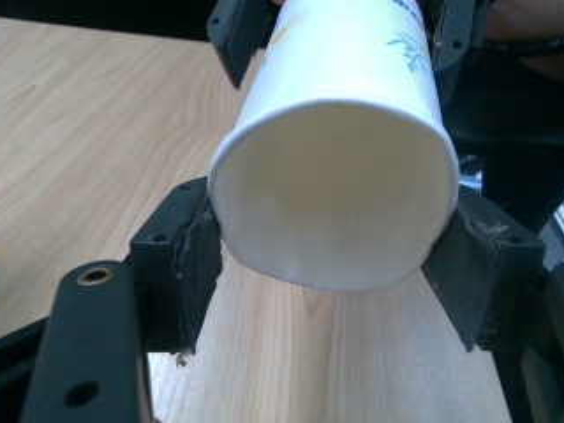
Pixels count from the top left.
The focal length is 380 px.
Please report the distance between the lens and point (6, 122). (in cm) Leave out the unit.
33.1
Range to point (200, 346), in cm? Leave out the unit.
19.8
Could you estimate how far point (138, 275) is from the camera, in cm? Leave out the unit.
7.3
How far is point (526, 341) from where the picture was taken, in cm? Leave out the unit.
7.0
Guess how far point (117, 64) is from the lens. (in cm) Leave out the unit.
42.3
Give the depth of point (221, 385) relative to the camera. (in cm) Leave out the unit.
18.5
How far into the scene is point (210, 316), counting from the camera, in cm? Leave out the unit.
21.1
